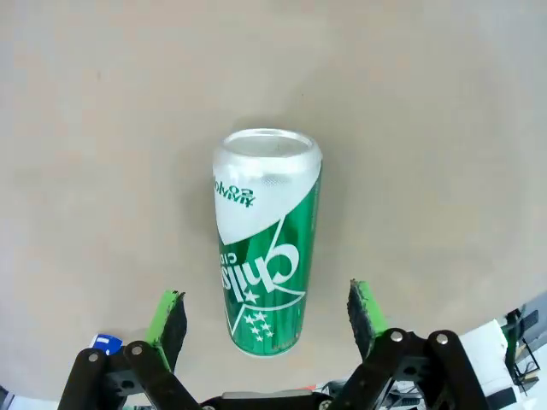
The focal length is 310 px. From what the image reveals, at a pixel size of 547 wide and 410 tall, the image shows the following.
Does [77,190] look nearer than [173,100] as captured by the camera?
No

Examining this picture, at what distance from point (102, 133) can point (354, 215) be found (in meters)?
0.17

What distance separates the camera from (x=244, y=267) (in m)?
0.15

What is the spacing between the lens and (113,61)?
147 millimetres

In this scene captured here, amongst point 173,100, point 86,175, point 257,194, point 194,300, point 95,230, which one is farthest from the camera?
point 194,300

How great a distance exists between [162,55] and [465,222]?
225 mm

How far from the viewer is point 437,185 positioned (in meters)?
0.18

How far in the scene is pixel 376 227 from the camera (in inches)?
7.71

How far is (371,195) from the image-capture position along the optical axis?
184mm

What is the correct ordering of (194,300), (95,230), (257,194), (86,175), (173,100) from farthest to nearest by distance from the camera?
(194,300)
(95,230)
(86,175)
(173,100)
(257,194)

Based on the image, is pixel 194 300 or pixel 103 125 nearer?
pixel 103 125

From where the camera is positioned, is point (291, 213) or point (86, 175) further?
point (86, 175)

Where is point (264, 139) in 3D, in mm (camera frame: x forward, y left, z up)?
(150, 4, 36)

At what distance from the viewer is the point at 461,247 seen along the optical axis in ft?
0.66

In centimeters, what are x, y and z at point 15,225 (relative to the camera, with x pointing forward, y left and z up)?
(20.7, 23.1, -1.3)

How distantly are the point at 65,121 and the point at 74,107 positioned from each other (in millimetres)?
13

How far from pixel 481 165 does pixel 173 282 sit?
0.24 m

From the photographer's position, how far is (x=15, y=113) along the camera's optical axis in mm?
159

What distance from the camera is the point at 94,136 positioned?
0.556ft

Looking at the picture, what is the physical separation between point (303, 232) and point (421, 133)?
0.09 meters

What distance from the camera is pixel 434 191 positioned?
0.595 feet

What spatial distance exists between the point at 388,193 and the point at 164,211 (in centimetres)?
14.5

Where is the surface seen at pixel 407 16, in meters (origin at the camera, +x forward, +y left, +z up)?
(0.131, -0.073, 0.105)
